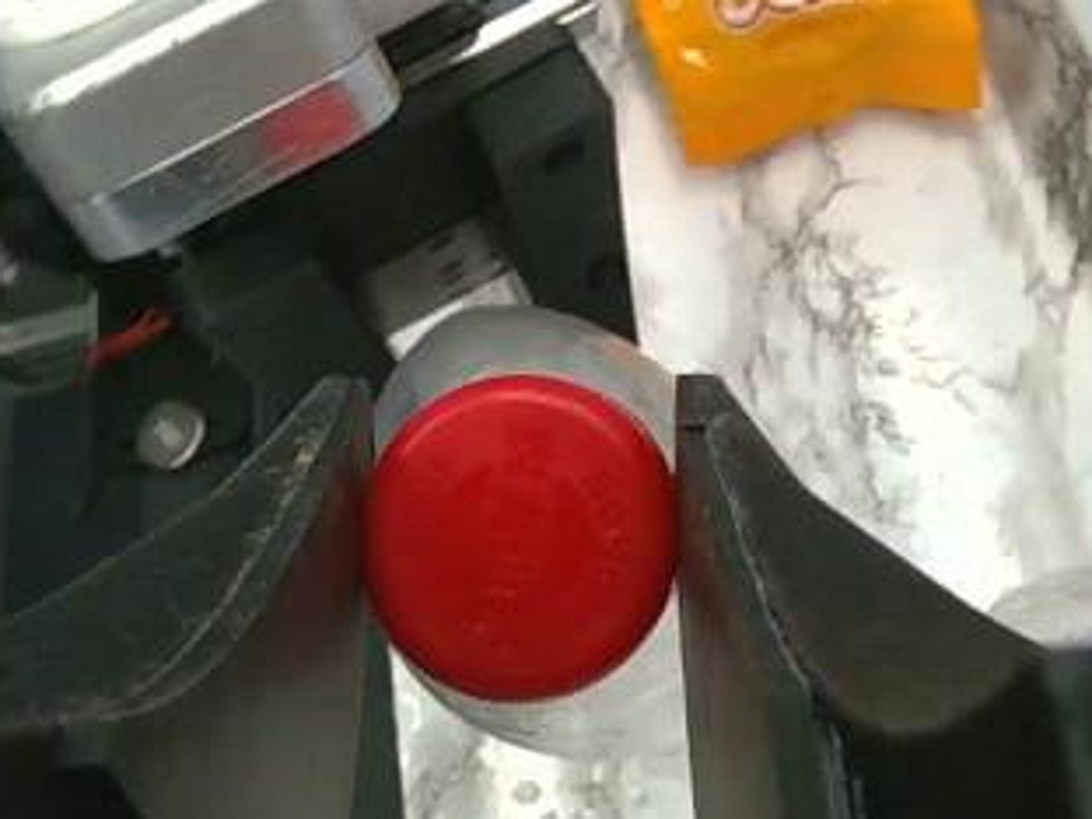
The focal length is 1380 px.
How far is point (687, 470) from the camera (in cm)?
11.9
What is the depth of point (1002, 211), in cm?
54.8
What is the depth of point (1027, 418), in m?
0.508
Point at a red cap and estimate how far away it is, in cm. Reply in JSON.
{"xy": [523, 498], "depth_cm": 12.8}
